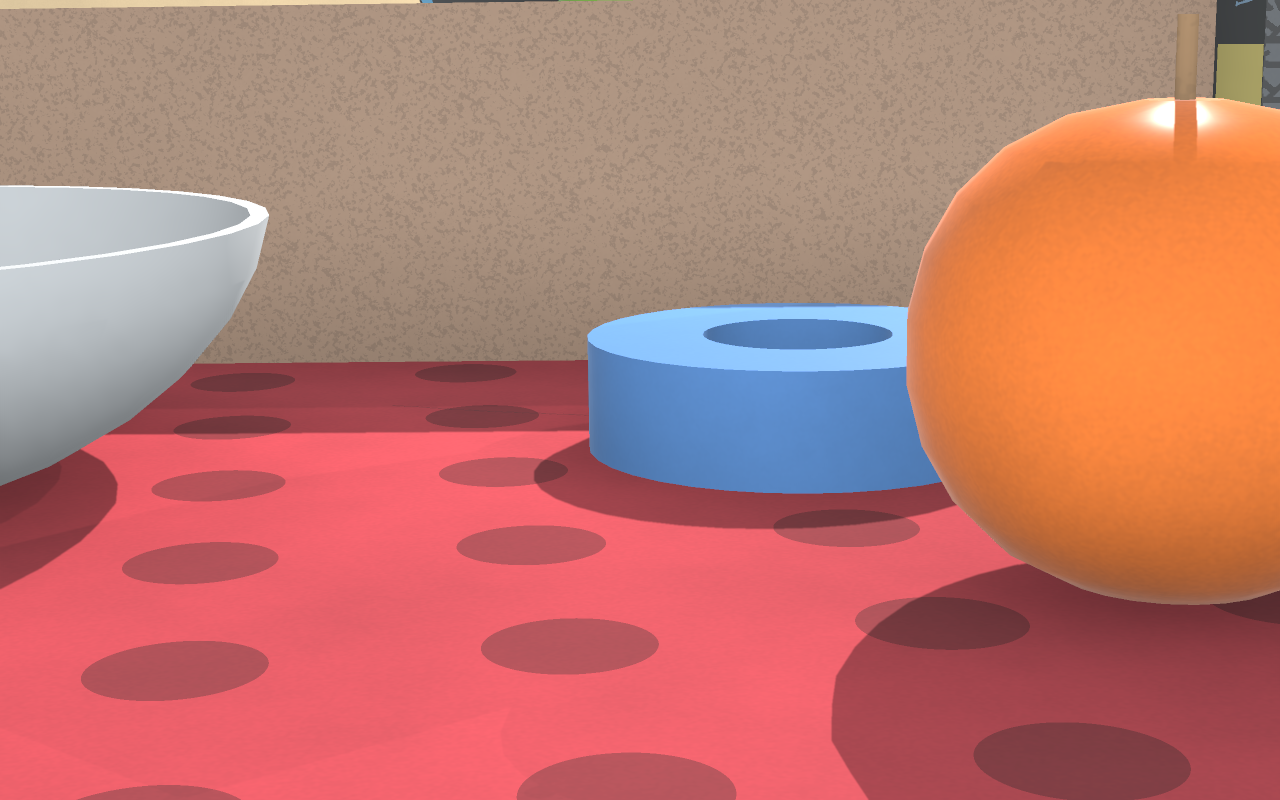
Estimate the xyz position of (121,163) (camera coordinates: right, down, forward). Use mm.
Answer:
(-109, -50, 413)

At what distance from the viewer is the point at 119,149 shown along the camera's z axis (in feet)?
1.352

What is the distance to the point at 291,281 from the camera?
417mm

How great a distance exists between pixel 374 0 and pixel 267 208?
63.4cm

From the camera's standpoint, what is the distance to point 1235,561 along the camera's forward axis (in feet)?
0.728

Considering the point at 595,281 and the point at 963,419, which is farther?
the point at 595,281

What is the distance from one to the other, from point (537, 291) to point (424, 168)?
0.035 meters

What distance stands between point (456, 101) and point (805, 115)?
0.238 feet

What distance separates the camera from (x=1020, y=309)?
22.1cm

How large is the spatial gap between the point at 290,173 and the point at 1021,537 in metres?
0.224

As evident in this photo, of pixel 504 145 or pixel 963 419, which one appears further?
pixel 504 145

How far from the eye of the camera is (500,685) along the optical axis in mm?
217

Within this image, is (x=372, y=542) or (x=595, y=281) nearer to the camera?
(x=372, y=542)

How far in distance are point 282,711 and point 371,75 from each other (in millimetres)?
223

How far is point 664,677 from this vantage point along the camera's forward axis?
0.717 feet

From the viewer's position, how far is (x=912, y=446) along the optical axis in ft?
0.993

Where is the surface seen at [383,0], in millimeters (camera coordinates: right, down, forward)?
(-134, -208, 1023)

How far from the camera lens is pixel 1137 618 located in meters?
0.237

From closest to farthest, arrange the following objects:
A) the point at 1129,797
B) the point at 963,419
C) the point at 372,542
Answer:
the point at 1129,797
the point at 963,419
the point at 372,542

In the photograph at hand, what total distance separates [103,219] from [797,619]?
0.189 metres

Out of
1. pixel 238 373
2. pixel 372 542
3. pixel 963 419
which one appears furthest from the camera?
pixel 238 373

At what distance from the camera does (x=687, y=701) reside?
0.211 meters

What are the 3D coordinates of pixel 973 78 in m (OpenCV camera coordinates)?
(0.069, -0.066, 0.405)
